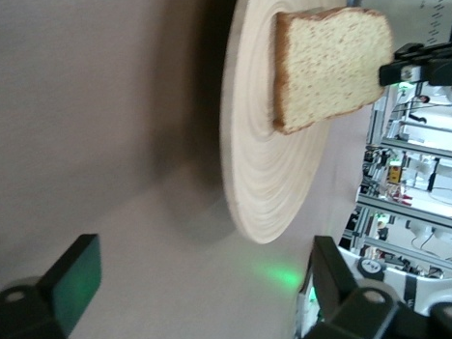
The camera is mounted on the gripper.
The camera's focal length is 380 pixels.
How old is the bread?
I can't tell the bread's age from the photo.
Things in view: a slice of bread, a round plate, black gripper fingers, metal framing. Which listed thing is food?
Bread
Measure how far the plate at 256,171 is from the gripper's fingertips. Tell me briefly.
It's 17.5 cm.
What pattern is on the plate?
Fine concentric rings
